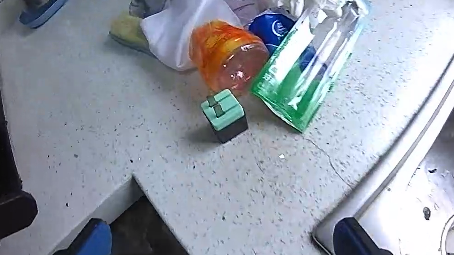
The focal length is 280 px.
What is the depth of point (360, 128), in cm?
23.1
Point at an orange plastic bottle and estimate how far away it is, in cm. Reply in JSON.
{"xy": [227, 54], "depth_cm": 21.9}
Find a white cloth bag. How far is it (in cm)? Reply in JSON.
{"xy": [175, 31], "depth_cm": 26.5}
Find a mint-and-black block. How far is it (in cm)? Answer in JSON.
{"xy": [225, 116], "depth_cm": 22.0}
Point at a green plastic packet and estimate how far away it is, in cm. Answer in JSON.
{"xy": [305, 65], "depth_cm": 23.9}
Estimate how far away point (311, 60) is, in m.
0.241
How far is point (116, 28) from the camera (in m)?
0.313
